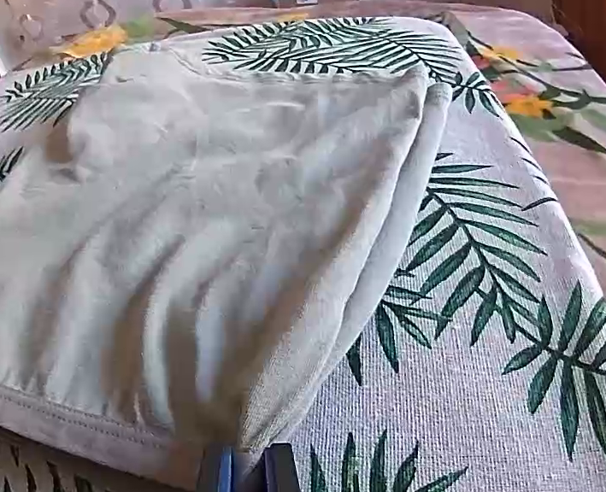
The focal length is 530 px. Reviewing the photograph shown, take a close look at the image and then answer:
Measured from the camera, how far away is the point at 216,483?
3.65 inches

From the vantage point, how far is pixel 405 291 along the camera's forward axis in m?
0.181

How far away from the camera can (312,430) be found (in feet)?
0.467

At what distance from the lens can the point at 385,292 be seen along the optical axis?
0.173 metres

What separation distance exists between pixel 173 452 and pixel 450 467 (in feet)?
0.244

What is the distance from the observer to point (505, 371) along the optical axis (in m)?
0.151

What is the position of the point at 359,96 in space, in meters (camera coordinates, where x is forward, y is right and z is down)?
(0.288, 0.033, -0.084)

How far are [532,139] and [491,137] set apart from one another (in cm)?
58.2

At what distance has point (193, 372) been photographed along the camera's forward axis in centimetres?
14.3

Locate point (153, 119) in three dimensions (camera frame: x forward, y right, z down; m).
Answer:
(0.274, -0.079, -0.071)

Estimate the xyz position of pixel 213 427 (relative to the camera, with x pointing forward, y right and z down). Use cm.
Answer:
(12.9, -2.3, 4.7)

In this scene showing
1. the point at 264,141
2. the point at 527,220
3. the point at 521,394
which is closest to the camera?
the point at 521,394

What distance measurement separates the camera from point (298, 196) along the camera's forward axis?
0.684ft

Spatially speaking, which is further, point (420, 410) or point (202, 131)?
point (202, 131)

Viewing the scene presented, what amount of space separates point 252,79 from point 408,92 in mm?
105

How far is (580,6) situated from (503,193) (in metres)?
1.921

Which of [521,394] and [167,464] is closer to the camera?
[167,464]

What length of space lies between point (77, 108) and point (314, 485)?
0.774ft

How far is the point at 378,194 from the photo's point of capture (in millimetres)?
204

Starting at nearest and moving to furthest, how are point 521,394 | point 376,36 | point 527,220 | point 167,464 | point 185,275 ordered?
point 167,464 → point 521,394 → point 185,275 → point 527,220 → point 376,36

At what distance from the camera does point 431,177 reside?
234 millimetres

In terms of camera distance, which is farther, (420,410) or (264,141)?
(264,141)

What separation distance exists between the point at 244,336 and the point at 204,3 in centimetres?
211.8
